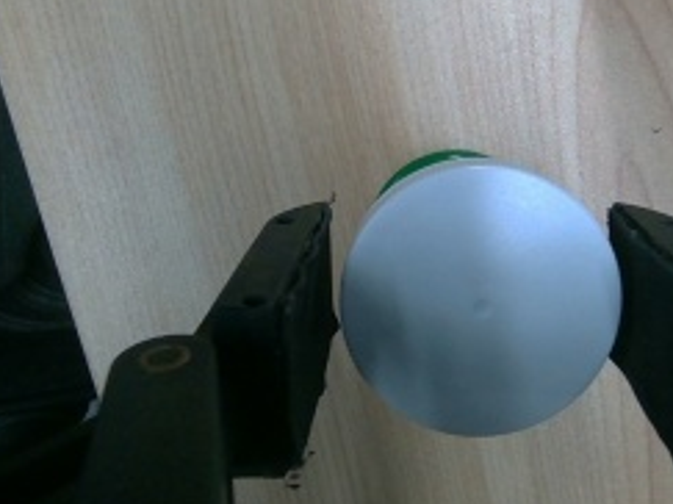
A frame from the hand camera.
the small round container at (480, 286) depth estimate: 7.8 centimetres
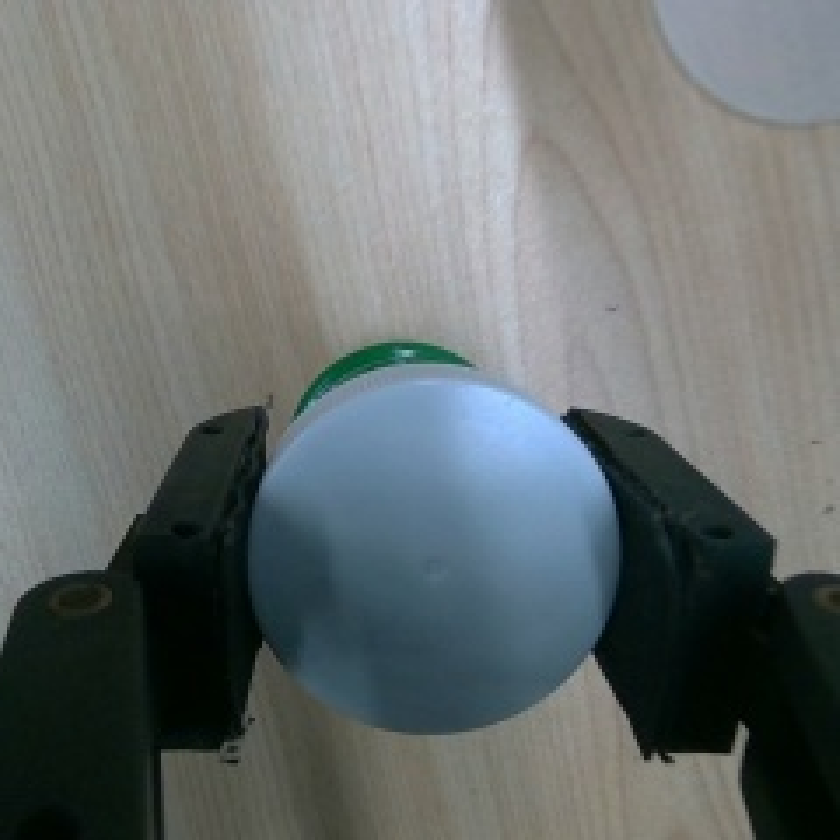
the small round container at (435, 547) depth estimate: 7.9 centimetres
